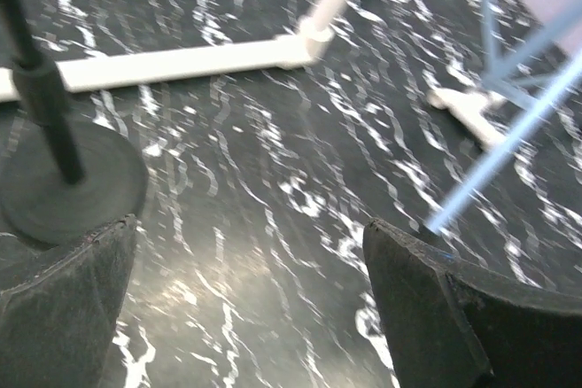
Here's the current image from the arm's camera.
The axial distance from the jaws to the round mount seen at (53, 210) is 8.3 centimetres.
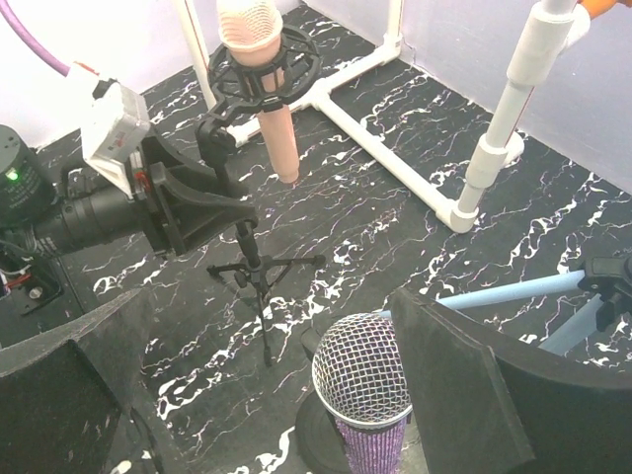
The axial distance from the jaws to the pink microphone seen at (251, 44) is 24.4 centimetres.
